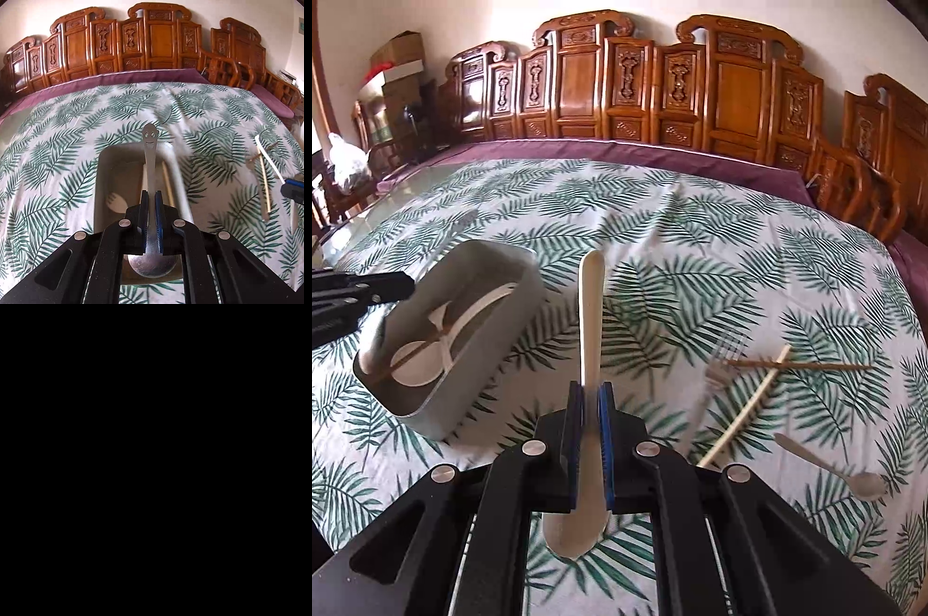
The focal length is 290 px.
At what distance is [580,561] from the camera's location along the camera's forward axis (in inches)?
5.68

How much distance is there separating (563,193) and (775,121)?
3.133ft

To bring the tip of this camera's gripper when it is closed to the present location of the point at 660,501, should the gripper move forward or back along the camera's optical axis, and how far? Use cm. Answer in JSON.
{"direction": "back", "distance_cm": 6.8}

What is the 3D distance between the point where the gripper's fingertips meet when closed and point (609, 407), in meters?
0.026

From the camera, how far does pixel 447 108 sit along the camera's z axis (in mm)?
1296

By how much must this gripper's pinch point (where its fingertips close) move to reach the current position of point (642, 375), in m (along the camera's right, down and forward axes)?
(0.032, 0.016, 0.125)

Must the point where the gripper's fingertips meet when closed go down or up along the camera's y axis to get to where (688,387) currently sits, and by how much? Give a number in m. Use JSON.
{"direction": "down", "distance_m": 0.026}

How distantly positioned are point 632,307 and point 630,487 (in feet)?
0.798

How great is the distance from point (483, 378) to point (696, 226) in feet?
1.147

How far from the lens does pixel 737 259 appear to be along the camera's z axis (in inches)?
14.28

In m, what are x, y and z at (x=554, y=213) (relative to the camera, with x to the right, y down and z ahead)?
(-0.105, -0.155, 0.448)

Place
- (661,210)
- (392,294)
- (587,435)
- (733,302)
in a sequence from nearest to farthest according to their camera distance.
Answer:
(587,435)
(392,294)
(733,302)
(661,210)

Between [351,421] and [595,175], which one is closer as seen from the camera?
[351,421]

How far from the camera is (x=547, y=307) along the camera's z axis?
0.306m

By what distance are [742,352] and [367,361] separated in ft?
1.184

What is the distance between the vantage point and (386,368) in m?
0.211

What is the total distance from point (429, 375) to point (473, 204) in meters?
0.398

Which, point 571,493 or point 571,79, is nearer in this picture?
point 571,493

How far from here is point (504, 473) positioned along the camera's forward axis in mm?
62

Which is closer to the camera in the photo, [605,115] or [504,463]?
[504,463]

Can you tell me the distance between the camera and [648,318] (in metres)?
0.296

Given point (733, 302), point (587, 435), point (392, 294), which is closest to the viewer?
point (587, 435)

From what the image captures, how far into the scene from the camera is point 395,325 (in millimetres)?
238

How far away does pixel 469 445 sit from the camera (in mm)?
199

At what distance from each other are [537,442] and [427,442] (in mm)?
203

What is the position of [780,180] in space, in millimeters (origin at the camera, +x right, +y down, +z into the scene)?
(576, -450, 854)

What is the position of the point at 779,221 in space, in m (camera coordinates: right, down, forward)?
(0.282, -0.152, 0.444)
